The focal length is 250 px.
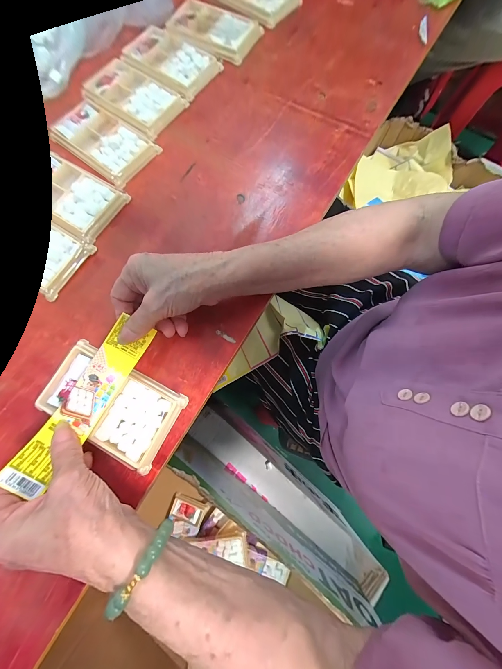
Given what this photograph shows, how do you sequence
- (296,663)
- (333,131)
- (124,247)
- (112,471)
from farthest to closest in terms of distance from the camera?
1. (333,131)
2. (124,247)
3. (112,471)
4. (296,663)

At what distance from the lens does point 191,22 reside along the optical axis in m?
0.369

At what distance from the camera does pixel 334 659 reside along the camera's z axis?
180 millimetres

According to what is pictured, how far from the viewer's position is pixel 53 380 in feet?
0.832

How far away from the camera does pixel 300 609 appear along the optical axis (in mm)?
201

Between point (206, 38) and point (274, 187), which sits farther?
point (206, 38)

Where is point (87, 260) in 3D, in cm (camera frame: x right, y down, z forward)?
(-19.7, -8.9, 29.5)

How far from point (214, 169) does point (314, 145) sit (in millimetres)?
135

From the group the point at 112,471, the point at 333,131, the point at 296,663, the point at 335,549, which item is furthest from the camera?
the point at 335,549

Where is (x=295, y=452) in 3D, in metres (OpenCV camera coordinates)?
(0.089, 0.233, 0.488)

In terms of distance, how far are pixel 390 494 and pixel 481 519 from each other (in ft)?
0.195

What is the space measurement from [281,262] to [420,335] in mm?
150

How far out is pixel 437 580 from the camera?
0.561ft

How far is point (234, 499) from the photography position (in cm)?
41.3

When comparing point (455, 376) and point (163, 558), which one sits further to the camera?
point (455, 376)

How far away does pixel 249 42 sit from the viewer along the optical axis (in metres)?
0.349

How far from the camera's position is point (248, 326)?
0.269m

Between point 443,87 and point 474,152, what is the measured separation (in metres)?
0.323

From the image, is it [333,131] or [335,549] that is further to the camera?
[335,549]

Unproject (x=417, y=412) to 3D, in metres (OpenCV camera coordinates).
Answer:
(0.145, 0.067, 0.214)

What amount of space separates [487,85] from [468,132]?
0.416 m

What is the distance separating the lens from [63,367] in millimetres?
257

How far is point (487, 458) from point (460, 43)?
98.8 cm
